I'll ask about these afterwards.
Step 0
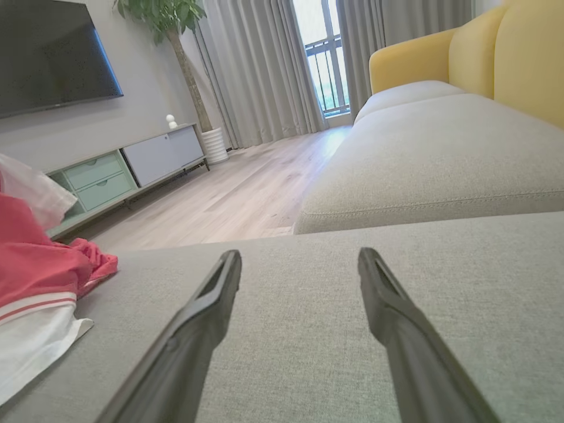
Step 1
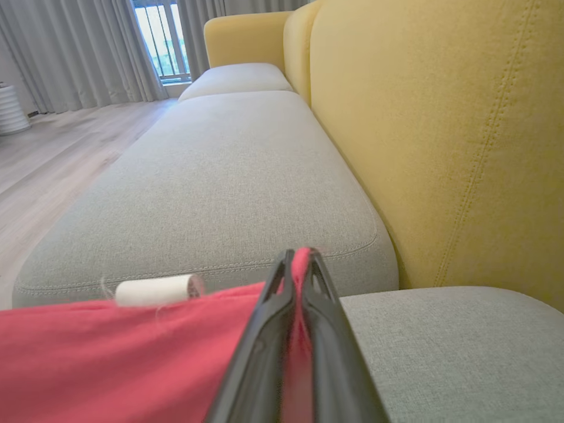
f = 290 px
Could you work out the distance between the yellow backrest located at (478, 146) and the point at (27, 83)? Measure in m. around 4.09 m
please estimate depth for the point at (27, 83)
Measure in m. around 3.03 m
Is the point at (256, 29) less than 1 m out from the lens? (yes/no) no
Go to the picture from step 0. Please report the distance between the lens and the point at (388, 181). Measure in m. around 0.52 m
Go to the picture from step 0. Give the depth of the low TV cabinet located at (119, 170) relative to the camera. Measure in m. around 2.21 m
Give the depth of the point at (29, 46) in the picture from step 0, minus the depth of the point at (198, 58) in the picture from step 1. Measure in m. -1.07 m
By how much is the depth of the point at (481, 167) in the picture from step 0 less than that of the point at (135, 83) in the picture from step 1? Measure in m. 2.69 m
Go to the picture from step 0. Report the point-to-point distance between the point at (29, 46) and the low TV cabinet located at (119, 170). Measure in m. around 0.95 m
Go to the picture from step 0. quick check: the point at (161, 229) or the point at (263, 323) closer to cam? the point at (263, 323)
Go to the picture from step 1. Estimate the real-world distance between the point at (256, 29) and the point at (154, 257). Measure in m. around 2.26 m
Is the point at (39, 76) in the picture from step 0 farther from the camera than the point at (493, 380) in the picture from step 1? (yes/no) yes
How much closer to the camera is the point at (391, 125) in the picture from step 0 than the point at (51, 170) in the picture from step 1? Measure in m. 0.80 m
